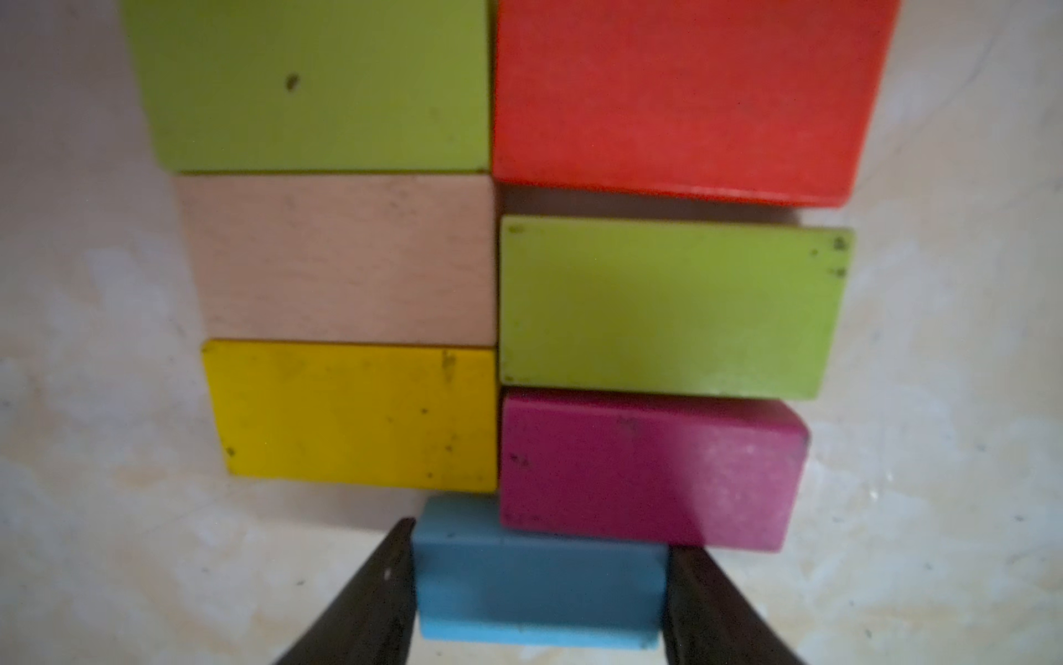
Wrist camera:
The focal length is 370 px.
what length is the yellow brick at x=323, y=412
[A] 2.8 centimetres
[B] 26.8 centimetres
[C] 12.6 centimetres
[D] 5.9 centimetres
D
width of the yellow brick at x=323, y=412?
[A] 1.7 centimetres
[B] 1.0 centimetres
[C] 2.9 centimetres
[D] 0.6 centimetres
C
